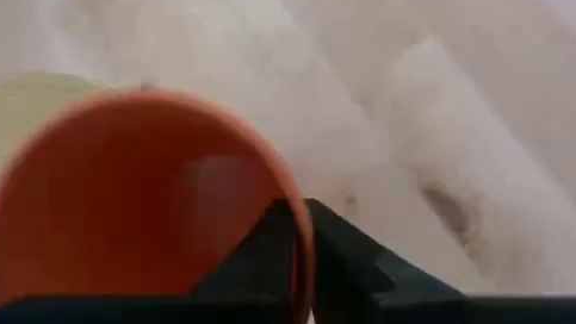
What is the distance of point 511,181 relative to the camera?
167mm

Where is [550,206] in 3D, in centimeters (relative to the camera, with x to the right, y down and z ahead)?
(10.4, 1.8, 16.2)

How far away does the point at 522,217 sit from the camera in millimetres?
165

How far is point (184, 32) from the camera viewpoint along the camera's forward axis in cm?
21.7

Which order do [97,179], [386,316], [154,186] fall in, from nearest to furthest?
[386,316], [97,179], [154,186]

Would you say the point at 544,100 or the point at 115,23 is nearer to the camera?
the point at 544,100

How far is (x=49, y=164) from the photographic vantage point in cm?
9.4

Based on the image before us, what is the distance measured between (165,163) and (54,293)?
0.054 m

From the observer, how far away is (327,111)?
19.1 cm

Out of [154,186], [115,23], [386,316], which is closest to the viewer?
[386,316]

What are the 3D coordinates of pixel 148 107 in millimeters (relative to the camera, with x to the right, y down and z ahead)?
(-35, -13, 93)

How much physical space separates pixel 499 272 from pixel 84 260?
0.157 m

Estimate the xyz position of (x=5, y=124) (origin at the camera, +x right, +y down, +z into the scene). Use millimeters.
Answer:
(-199, -26, 255)

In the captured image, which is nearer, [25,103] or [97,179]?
[97,179]

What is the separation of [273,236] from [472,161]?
123 millimetres

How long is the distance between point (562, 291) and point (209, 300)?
0.172 metres

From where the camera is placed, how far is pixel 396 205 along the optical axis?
0.179m

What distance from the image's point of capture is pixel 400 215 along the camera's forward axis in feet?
0.584

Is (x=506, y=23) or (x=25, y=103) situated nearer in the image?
(x=506, y=23)

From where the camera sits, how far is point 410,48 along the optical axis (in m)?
0.181

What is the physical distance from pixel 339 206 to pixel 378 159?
29 millimetres

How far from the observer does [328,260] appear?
0.256 feet

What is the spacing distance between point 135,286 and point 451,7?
0.174 metres
